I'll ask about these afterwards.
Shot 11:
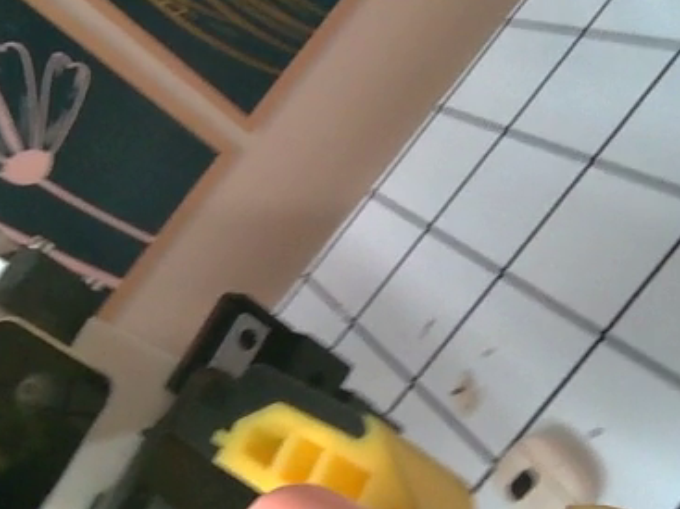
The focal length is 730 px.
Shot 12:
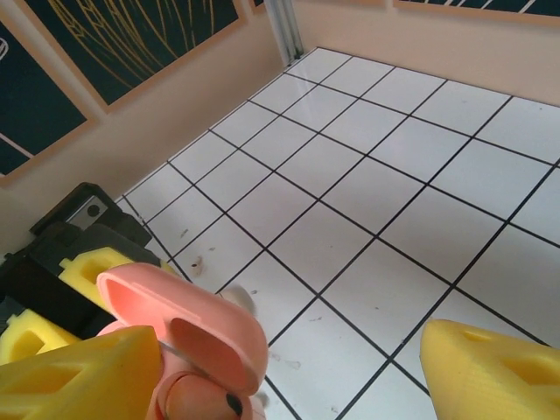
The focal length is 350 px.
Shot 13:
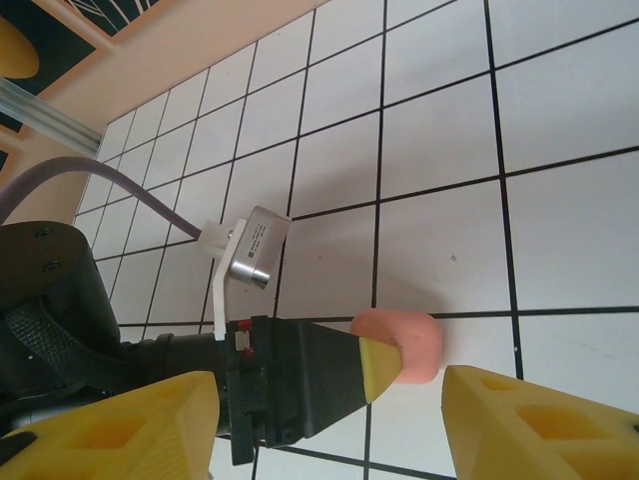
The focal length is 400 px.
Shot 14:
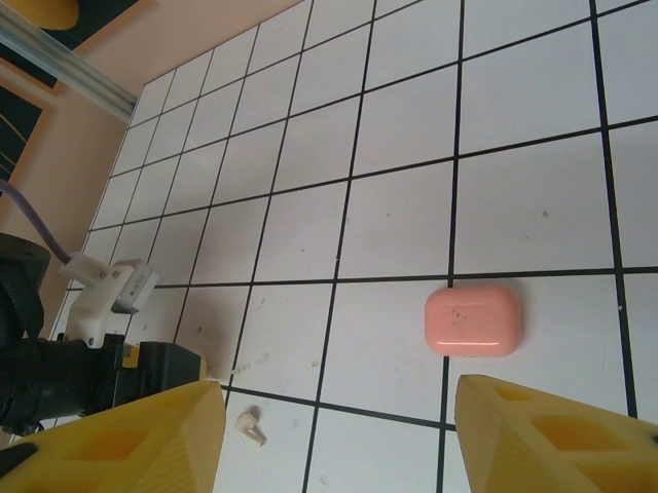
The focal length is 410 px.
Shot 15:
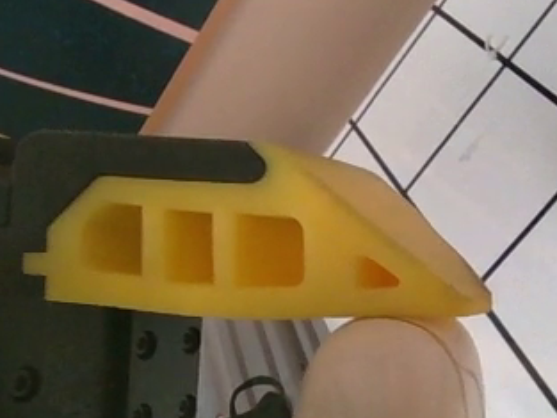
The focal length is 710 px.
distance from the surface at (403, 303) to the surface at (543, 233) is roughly twenty-seven centimetres
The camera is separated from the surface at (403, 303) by ten centimetres.
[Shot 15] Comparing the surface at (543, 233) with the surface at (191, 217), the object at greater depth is the surface at (543, 233).
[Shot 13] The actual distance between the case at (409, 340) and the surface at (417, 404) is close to five centimetres.
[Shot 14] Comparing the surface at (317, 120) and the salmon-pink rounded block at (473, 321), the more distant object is the surface at (317, 120).
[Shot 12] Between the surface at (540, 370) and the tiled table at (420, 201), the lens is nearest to the surface at (540, 370).
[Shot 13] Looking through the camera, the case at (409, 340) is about twenty-five centimetres away.
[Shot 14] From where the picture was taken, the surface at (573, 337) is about twenty-four centimetres away.
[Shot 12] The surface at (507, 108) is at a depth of forty-seven centimetres.
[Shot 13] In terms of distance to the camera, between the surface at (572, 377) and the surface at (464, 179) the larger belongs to the surface at (464, 179).
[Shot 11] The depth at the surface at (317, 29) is seventy centimetres.
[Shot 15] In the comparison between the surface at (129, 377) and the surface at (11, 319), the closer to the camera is the surface at (11, 319).
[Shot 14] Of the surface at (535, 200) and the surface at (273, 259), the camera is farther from the surface at (273, 259).
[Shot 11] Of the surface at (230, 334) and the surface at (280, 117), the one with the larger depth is the surface at (280, 117).
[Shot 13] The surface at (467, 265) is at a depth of twenty-eight centimetres.
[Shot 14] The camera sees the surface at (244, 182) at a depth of forty-seven centimetres.
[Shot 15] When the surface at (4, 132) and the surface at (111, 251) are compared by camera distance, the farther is the surface at (4, 132).
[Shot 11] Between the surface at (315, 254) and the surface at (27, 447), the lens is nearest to the surface at (27, 447).
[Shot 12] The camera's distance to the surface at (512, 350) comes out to seven centimetres.
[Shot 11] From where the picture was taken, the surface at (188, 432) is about eighteen centimetres away.
